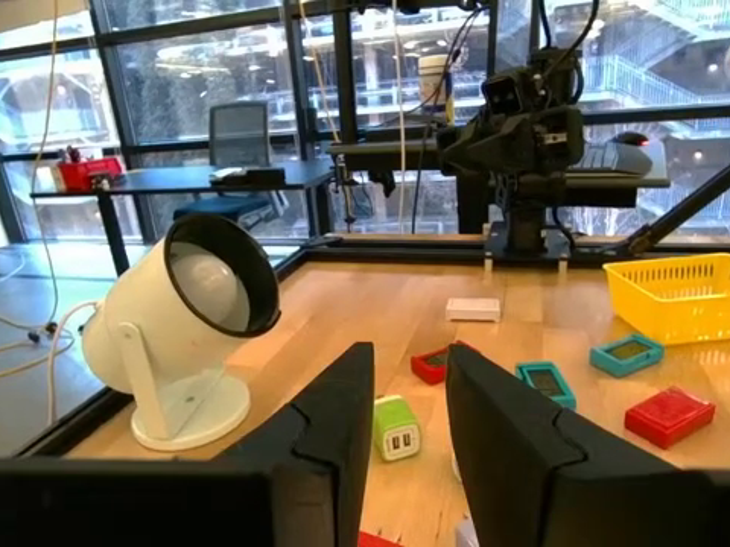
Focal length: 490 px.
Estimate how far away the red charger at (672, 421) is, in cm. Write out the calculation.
Physical size: about 3.7 cm
Edge pixels: (657, 394), (682, 438)
Size in the image = sqrt((682 - 657)^2 + (438 - 394)^2) = 51 px
Distance from the camera = focal length * physical size / size in the image = 490 * 3.7 / 51 = 35.5 cm
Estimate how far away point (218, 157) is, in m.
3.113
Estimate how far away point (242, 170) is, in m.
2.301
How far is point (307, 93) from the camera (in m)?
3.264
